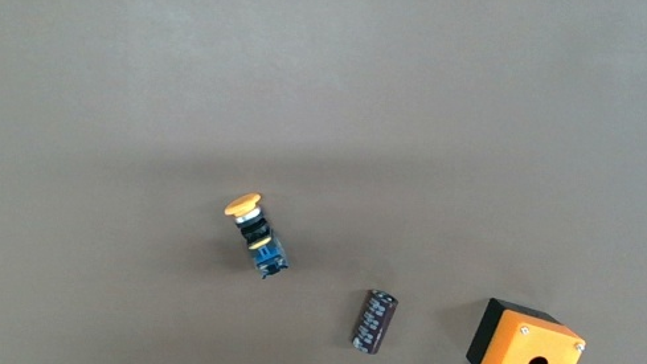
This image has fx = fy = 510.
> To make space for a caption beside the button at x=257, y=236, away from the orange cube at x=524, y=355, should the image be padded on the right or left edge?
left
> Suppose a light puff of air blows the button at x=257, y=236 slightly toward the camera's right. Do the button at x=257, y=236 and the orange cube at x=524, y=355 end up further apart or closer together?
closer together
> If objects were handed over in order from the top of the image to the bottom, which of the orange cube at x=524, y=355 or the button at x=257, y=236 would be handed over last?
the orange cube
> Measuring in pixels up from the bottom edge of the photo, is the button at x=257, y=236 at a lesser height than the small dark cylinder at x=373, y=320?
no
